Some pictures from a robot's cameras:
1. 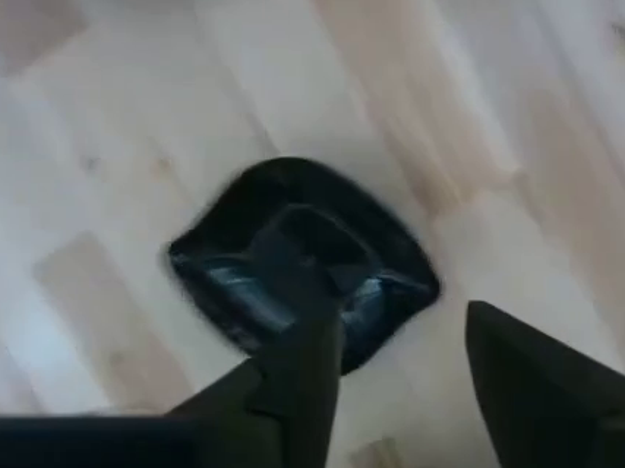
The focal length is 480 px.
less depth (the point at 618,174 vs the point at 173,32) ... point at 618,174
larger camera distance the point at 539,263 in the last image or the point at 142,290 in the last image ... point at 142,290 in the last image
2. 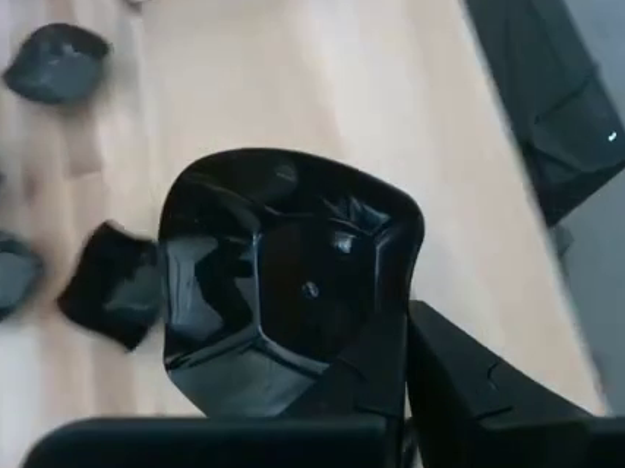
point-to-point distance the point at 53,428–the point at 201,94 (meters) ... 0.32
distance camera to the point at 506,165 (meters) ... 0.25
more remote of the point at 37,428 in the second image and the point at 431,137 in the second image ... point at 37,428 in the second image
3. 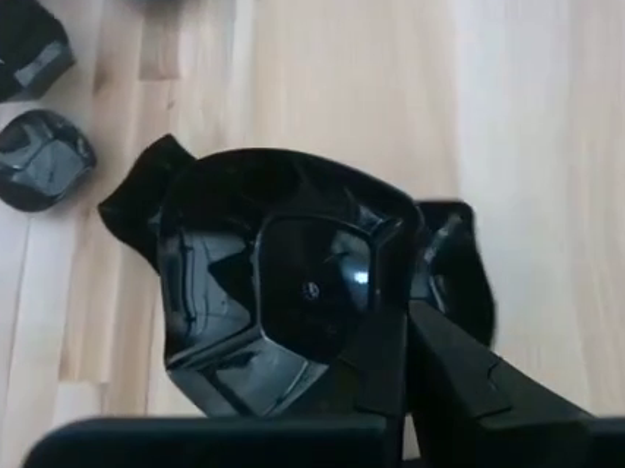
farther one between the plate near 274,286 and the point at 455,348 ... plate near 274,286
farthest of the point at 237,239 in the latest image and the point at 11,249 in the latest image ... point at 11,249 in the latest image
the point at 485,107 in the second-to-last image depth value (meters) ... 0.26
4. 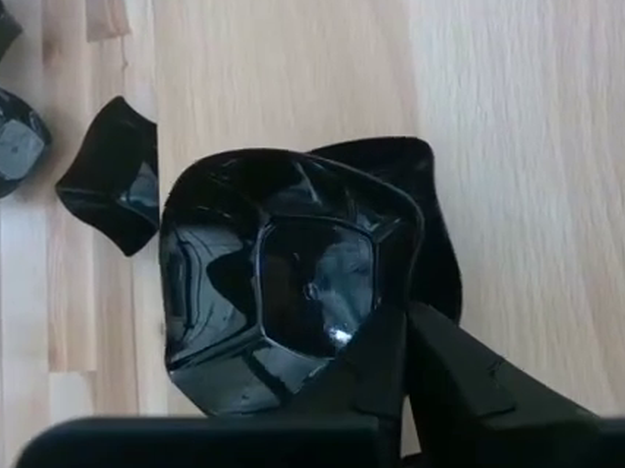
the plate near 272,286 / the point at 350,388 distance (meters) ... 0.06
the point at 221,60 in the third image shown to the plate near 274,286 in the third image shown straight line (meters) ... 0.36
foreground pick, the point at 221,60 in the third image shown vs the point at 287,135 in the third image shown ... point at 287,135 in the third image shown
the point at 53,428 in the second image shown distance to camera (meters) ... 0.42
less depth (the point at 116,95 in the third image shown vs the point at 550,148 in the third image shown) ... point at 550,148 in the third image shown
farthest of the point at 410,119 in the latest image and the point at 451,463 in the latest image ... point at 410,119 in the latest image
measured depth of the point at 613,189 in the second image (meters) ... 1.15
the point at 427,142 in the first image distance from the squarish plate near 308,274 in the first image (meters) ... 0.07
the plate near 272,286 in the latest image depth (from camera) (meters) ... 0.12
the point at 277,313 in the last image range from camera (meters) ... 0.12
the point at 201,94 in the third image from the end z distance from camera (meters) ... 0.29
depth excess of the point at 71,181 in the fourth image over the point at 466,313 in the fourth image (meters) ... 0.20
